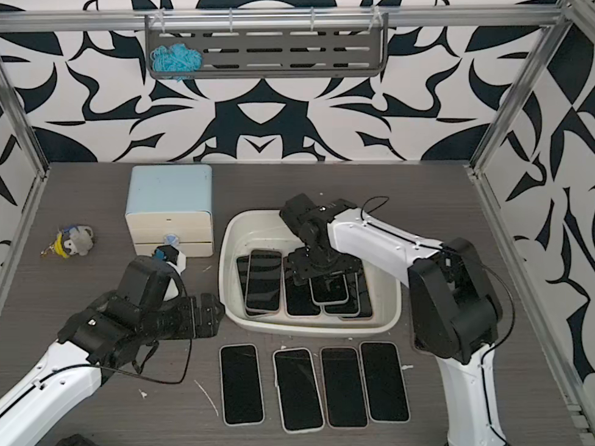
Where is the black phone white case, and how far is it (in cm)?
(341, 367), 88.2 cm
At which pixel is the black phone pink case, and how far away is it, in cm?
(242, 395), 84.9 cm
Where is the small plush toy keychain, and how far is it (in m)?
(75, 241), 1.009 m
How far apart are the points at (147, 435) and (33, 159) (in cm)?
76.2
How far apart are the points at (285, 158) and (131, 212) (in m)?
0.500
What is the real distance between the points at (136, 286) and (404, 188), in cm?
89.3
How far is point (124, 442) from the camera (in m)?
0.821
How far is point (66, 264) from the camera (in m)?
1.021
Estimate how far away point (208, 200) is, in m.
0.944
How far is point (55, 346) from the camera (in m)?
0.536
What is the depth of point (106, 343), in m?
0.545
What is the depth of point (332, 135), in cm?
120.7
